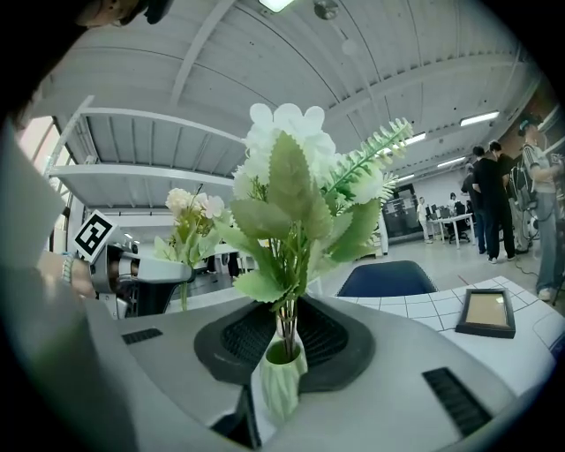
Could you figure out which of the spot at 198,143 and the spot at 267,262 is farther away? Answer: spot at 198,143
From the camera, how far is the spot at 392,288 in inches? Leave out the unit. Answer: 15.4
Please report the distance between the lens and the spot at 398,207. [inches] Leave out the unit. Answer: 159.4
